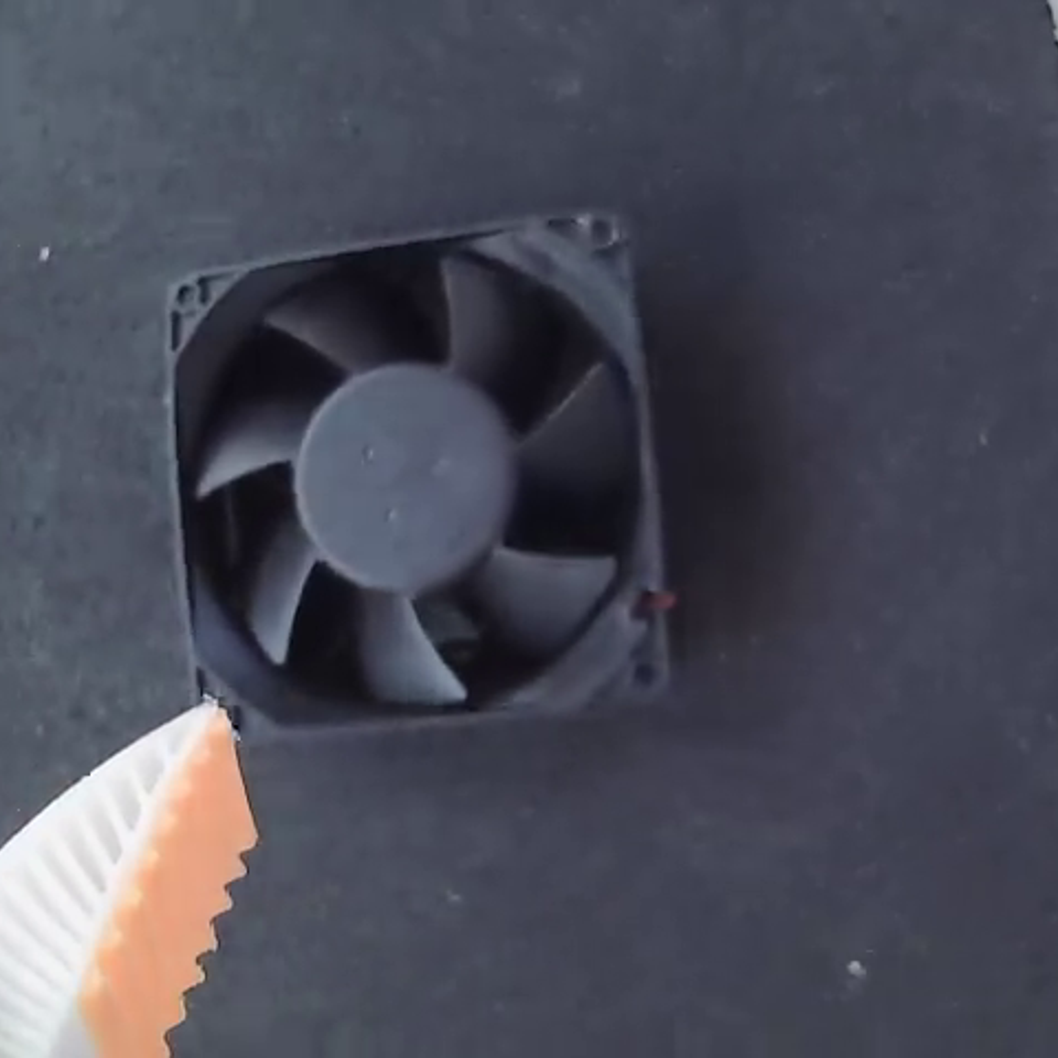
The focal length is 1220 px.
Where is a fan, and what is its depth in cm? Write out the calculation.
Position in the image: (417, 494)
Endpoints: (383, 247), (447, 708)
Span in the image = sqrt((447 - 383)^2 + (708 - 247)^2) = 465 px
True span: about 9.0 cm
Depth = focal length * true span / span in the image = 1220 * 9.0 / 465 = 23.6 cm
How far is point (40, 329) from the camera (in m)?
0.246
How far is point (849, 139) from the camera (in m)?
0.259
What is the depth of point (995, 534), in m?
0.261
